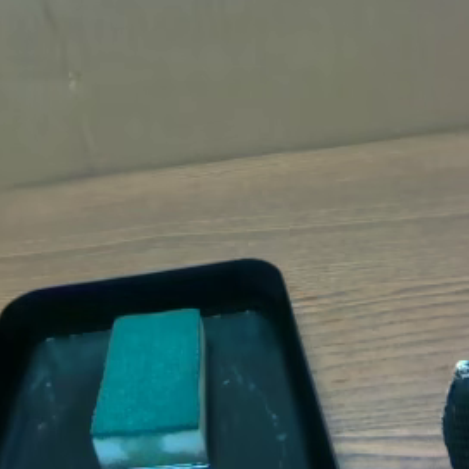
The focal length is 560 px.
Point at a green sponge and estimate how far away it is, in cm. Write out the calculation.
Location: (150, 406)
Opposite edges: (101, 391), (204, 388)
Size in the image = sqrt((204 - 101)^2 + (391 - 388)^2) = 103 px
True size: about 5.7 cm
Depth = focal length * true size / size in the image = 560 * 5.7 / 103 = 31.0 cm
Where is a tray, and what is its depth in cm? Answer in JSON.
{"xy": [16, 454], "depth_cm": 31.5}
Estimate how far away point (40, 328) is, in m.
0.39
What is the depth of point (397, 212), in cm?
47.4
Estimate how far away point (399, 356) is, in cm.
33.3
